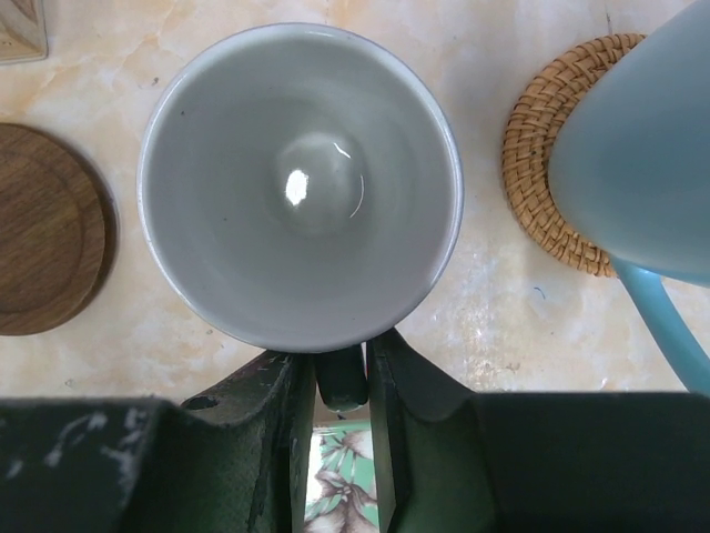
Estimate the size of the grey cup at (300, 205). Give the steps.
Physical size ≈ 7.2 cm
Edge pixels: (300, 24), (300, 351)
Apparent size = 351 - 24 = 327 px
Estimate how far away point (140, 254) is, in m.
0.19
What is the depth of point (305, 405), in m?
0.12
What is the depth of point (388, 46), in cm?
18.2
